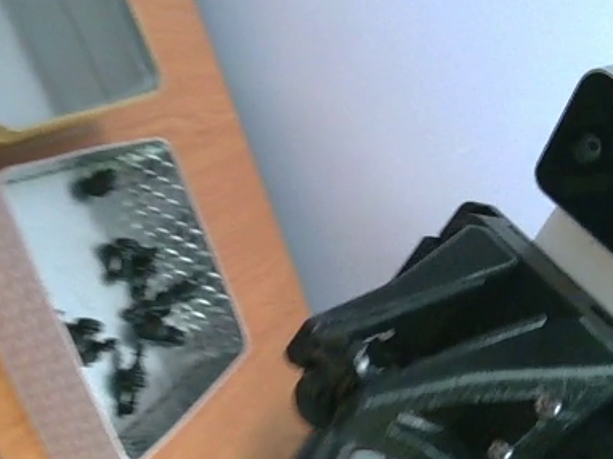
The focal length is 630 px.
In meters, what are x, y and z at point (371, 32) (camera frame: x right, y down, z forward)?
(0.070, -0.212, 0.706)

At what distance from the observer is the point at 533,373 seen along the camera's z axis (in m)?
0.161

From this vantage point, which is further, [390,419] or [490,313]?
[490,313]

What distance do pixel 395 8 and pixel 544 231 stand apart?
0.534m

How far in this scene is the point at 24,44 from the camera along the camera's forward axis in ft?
1.372

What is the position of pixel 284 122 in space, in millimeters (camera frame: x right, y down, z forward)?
(-26, -124, 750)

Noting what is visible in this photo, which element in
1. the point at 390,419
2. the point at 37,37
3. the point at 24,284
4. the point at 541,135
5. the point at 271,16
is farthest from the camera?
the point at 271,16

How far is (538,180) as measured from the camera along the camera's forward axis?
197 millimetres

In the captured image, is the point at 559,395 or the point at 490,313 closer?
the point at 559,395

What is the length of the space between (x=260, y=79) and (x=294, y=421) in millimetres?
392

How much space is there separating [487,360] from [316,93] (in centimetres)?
60.4

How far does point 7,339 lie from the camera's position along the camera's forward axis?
0.318m

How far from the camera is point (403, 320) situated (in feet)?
0.572

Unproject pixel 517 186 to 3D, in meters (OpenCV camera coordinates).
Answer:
(0.227, -0.045, 0.697)

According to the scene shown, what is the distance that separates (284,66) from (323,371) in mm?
626

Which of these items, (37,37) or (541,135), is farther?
(541,135)

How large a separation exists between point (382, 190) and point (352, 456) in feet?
0.992

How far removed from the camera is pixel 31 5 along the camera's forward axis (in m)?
0.435

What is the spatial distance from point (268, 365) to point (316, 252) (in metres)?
0.211

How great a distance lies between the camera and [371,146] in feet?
2.394

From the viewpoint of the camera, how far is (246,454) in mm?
512

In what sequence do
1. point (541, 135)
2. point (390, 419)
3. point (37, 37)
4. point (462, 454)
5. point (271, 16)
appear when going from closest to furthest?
point (390, 419) < point (462, 454) < point (37, 37) < point (541, 135) < point (271, 16)

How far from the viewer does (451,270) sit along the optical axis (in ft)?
0.607
